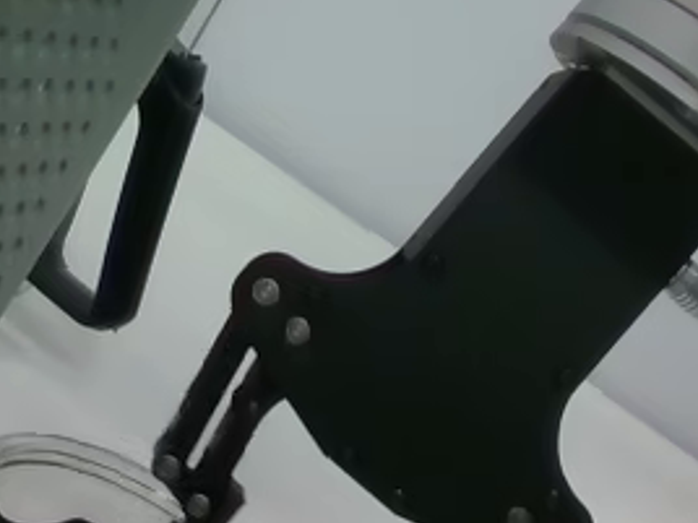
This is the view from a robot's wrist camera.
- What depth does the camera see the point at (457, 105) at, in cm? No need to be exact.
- Around 93 cm.
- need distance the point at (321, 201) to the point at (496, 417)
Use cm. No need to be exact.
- 62 cm
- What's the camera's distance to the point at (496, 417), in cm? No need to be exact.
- It's about 32 cm away.
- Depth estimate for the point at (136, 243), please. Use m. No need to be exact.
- About 0.49 m from the camera.
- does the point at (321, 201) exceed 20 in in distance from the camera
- yes
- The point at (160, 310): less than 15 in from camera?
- no
